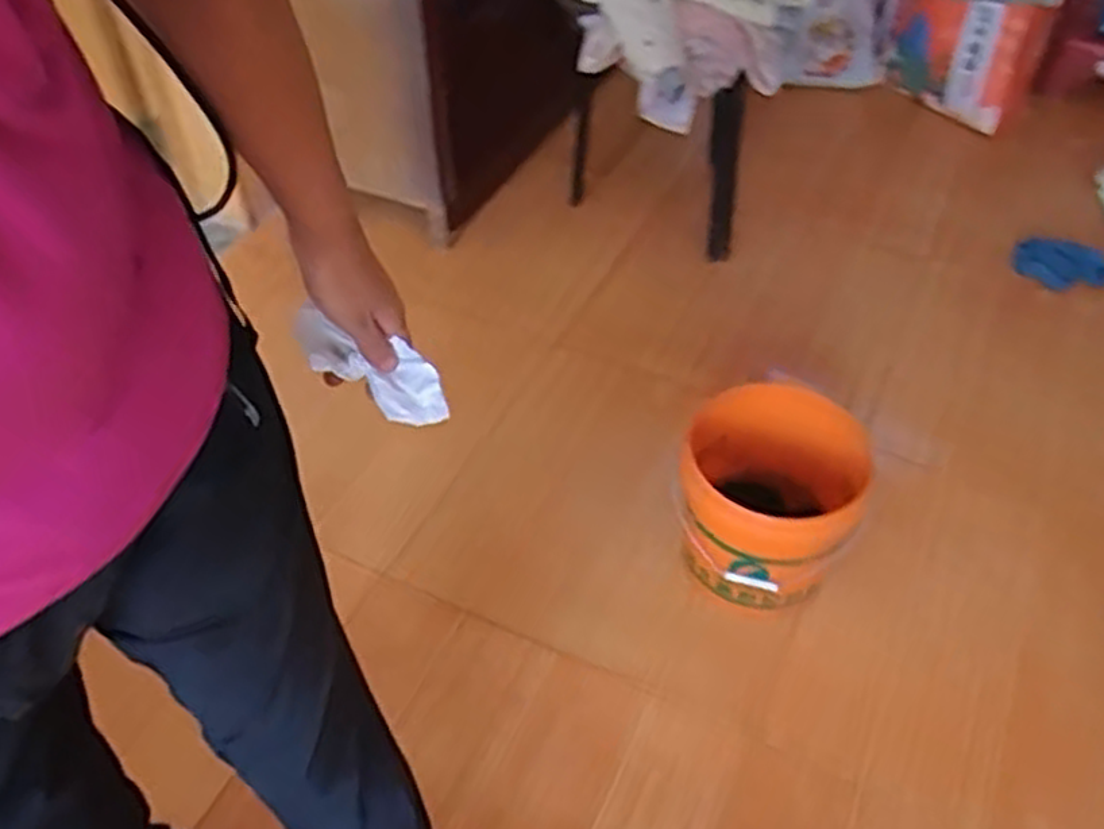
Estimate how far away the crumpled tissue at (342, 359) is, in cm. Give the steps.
Endpoints: (296, 314), (449, 417)
True size: about 14.1 cm
Apparent size = sqrt((449 - 296)^2 + (417 - 314)^2) = 184 px
Focal length: about 930 px
Depth = focal length * true size / apparent size = 930 * 14.1 / 184 = 71.3 cm
